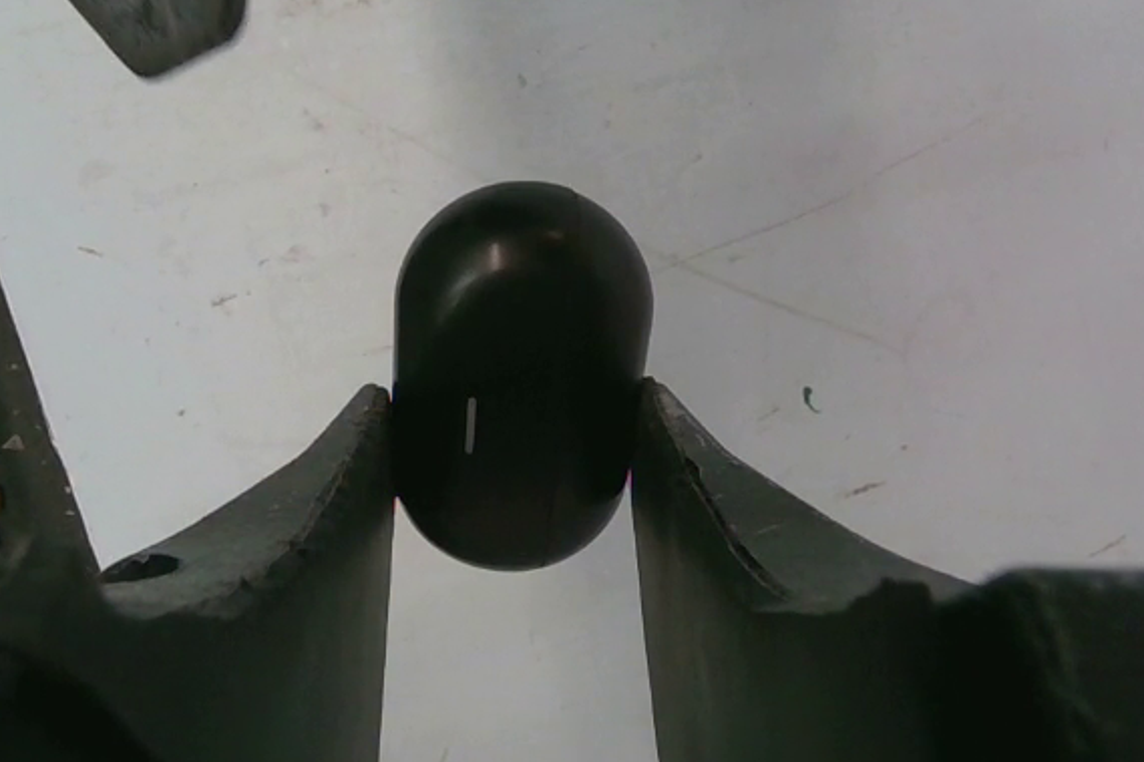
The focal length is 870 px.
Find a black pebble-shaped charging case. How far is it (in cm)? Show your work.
Position in the image: (521, 376)
Opposite edges: (515, 570), (527, 182)
Size in pixels = √((527 - 515)² + (570 - 182)²) = 388 px
Actual size ≈ 6.2 cm
Distance = focal length × actual size / size in pixels = 870 × 6.2 / 388 = 13.9 cm
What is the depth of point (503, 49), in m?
0.283
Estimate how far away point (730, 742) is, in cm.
6.9
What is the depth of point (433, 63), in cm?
27.7
